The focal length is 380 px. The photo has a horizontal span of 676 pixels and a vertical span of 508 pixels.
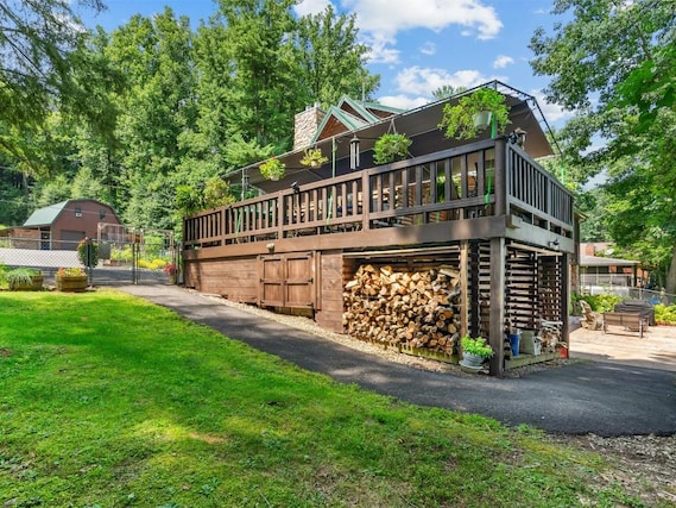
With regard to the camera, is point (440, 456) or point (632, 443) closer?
point (440, 456)

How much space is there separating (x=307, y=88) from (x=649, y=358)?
25.9 m

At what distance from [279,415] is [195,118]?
1269 inches

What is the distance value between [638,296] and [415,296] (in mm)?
20199

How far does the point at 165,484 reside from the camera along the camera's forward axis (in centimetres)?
220

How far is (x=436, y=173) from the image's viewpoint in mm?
6026

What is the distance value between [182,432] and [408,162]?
5.12 meters

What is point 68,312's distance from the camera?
23.6 ft

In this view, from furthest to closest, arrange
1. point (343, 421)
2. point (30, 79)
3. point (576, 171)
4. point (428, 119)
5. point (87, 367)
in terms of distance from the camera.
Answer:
point (576, 171), point (428, 119), point (30, 79), point (87, 367), point (343, 421)

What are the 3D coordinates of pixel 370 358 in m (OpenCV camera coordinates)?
(0.51, 1.63, 5.84)

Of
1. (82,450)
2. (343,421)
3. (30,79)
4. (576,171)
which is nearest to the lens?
(82,450)

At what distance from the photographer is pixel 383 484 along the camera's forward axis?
2.36m

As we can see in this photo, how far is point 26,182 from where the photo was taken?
44304mm

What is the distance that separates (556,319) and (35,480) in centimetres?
898

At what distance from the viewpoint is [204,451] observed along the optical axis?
101 inches

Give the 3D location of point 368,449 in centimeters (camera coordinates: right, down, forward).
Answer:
(23, 144, 278)

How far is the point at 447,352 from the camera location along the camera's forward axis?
5818 millimetres

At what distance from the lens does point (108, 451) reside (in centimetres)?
252

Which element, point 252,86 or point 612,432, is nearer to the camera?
point 612,432

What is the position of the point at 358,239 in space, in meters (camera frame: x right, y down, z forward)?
(0.39, -0.26, 6.98)

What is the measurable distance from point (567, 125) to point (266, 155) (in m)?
15.7

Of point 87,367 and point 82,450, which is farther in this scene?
point 87,367

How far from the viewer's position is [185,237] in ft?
40.4
